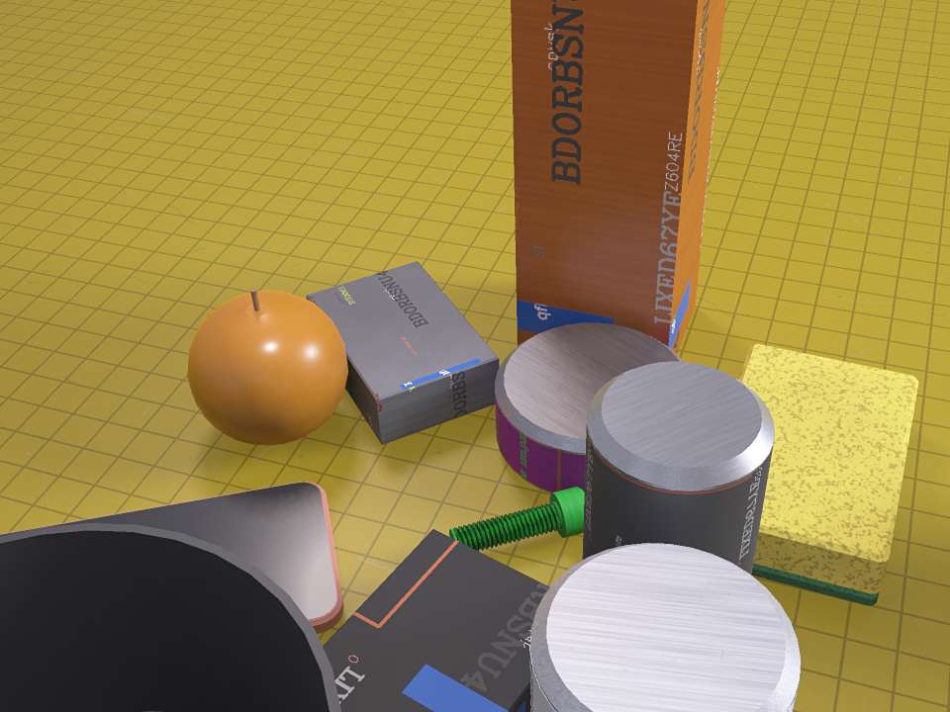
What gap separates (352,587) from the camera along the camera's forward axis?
0.458m

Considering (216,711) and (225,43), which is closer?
(216,711)

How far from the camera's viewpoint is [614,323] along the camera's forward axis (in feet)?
1.750

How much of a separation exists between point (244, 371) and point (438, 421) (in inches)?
3.70

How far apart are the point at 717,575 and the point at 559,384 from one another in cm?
20.1

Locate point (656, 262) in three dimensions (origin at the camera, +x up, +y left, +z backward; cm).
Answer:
(4.0, -7.8, -50.5)

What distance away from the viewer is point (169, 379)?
22.15 inches

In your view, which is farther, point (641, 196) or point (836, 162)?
point (836, 162)

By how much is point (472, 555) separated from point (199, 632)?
0.104m

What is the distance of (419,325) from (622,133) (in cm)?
13.4

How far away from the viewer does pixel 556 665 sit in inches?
11.06

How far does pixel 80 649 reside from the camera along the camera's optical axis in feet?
1.280

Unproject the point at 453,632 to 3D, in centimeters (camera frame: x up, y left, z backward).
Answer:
(-9.6, 0.7, -40.6)

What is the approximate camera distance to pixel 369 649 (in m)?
0.402

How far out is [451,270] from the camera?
624 millimetres

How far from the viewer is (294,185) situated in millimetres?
700

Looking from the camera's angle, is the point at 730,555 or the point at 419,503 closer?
the point at 730,555
